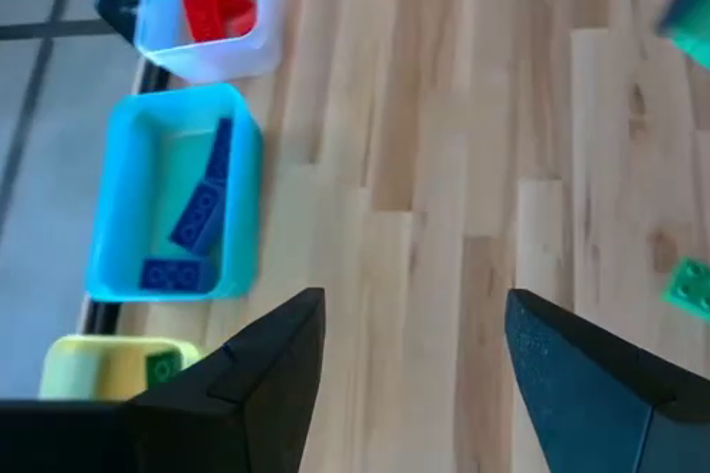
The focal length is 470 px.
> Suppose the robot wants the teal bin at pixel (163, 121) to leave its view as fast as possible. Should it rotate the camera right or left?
right
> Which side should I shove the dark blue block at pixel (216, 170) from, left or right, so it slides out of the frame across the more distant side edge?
left
